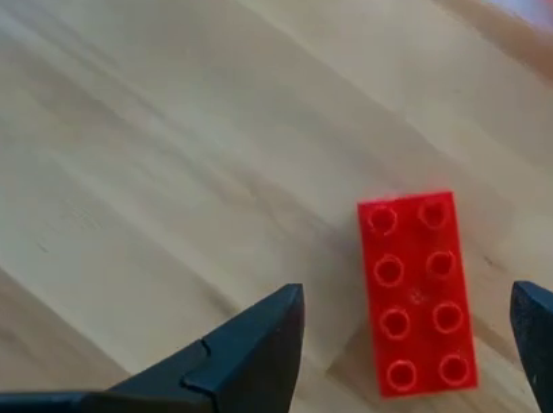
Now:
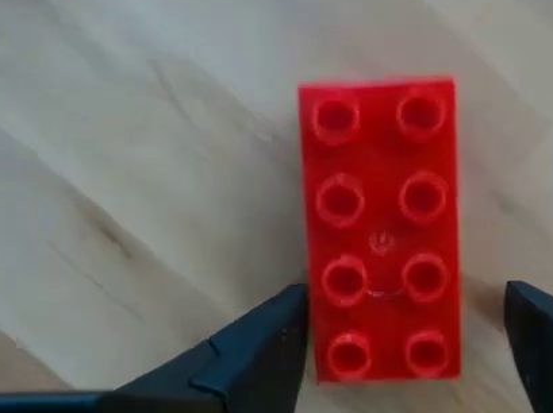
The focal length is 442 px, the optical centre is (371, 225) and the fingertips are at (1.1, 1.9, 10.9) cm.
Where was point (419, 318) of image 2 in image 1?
[446, 345]
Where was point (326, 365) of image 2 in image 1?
[387, 382]
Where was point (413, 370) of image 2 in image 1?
[445, 382]
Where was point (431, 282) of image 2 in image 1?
[452, 320]
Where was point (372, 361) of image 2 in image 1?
[417, 378]
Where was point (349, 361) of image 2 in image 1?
[402, 379]
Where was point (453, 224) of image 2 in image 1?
[462, 281]
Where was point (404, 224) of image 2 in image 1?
[431, 283]
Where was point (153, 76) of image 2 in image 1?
[252, 197]
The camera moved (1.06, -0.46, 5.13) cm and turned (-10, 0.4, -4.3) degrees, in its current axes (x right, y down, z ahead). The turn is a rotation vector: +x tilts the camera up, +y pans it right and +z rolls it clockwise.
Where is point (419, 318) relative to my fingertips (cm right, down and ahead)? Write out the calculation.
In image 1: (446, 345)
Lens distortion: small
Corrected for the turn = (446, 345) rotated by (10, -0.4, 4.3) degrees = (434, 270)
Parallax in y = 270 - 318 = -48 px
Pixels from centre = 270 - 225 = 45 px
Depth = (focal length × move down - pixels from centre × move ahead) / parallax = (442 × (-0.46) - 45 × 5.13) / (-48) = (-203.32 - 230.85) / (-48) = -434.17 / (-48) = 9.0 cm
Right of the camera = (x - centre x) × depth / focal length = (419 - 371) × 9.0 / 442 = 1.0 cm
Down from the camera = (y - centre y) × depth / focal length = (318 - 225) × 9.0 / 442 = 1.9 cm
From the fingertips = (right, down, depth) - fingertips = (1.0, 1.9, 9.0) - (1.1, 1.9, 10.9) = (-0.1, 0.0, -1.9) cm
Between the fingers? yes
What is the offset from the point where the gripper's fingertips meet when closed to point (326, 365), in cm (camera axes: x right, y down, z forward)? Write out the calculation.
In image 1: (387, 382)
Lens distortion: small
Corrected for the turn = (387, 382) rotated by (10, -0.4, 4.3) degrees = (375, 300)
Parallax in y = 300 - 365 = -65 px
Pixels from centre = 300 - 225 = 75 px
Depth = (focal length × move down - pixels from centre × move ahead) / parallax = (442 × (-0.46) - 75 × 5.13) / (-65) = (-203.32 - 384.75) / (-65) = -588.07 / (-65) = 9.0 cm
Right of the camera = (x - centre x) × depth / focal length = (326 - 371) × 9.0 / 442 = -0.9 cm
Down from the camera = (y - centre y) × depth / focal length = (365 - 225) × 9.0 / 442 = 2.9 cm
From the fingertips = (right, down, depth) - fingertips = (-0.9, 2.9, 9.0) - (1.1, 1.9, 10.9) = (-2.0, 1.0, -1.9) cm
Between the fingers? yes
